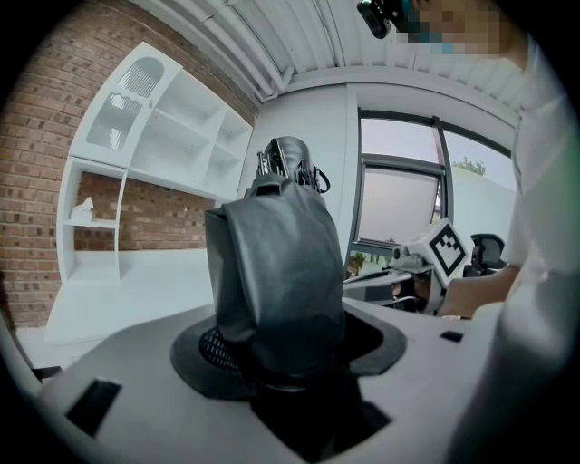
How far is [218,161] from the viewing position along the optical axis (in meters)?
1.04

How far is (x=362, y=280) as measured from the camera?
189mm

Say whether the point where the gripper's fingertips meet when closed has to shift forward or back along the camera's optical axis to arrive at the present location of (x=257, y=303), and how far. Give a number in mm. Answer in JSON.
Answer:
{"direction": "back", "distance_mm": 52}

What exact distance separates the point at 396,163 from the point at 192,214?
6.372 feet

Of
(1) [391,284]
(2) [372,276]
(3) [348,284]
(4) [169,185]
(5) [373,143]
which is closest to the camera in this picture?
(1) [391,284]

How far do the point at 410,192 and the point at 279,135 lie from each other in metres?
1.48

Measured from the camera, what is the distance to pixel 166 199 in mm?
791

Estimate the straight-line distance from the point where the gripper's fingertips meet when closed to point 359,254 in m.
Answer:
1.25

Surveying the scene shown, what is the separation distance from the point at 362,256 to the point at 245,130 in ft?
5.08

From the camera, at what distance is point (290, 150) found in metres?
0.10

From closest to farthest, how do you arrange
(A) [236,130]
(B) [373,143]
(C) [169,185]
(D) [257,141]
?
(C) [169,185] < (A) [236,130] < (B) [373,143] < (D) [257,141]

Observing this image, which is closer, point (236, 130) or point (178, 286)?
point (178, 286)

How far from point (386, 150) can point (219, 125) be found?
1.53 metres

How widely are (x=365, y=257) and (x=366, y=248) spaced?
10.2cm

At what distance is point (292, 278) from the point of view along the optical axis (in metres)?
0.07

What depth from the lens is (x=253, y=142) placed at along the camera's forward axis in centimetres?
143.7

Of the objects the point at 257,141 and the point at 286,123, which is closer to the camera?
the point at 286,123

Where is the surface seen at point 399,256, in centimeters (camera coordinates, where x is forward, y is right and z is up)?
(18.6, 17.9, -4.1)

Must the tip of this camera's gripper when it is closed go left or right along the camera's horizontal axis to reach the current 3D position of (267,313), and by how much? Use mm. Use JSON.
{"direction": "left", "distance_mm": 18}

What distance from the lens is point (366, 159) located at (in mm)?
1169

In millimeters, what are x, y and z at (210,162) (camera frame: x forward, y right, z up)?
(988, -658, 580)

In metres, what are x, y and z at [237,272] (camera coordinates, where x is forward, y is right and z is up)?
(0.061, -0.024, -0.019)

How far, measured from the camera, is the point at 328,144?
1.09 m

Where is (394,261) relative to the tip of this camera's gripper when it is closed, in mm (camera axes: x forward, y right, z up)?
(83, 169, 3)

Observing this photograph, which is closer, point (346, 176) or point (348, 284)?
point (348, 284)

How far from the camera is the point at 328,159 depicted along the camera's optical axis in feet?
3.54

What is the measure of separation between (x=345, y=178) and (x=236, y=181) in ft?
2.84
